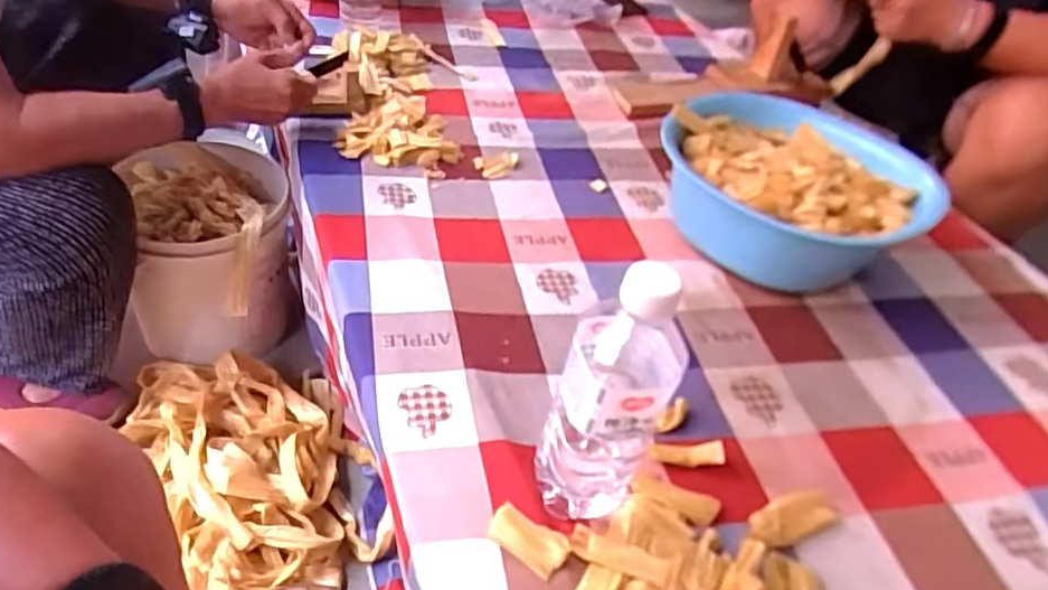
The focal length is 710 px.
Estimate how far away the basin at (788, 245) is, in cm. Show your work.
Edge pixels: (663, 121), (936, 226)
Real span ≈ 32.6 cm
Span in pixels = √((936 - 663)² + (226 - 121)²) = 292 px
Depth = focal length · real span / span in pixels = 710 · 32.6 / 292 = 79.3 cm
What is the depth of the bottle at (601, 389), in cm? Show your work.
Edge pixels: (660, 261), (571, 521)
Real span ≈ 18.4 cm
Span in pixels = √((660 - 571)² + (521 - 261)²) = 275 px
Depth = focal length · real span / span in pixels = 710 · 18.4 / 275 = 47.5 cm
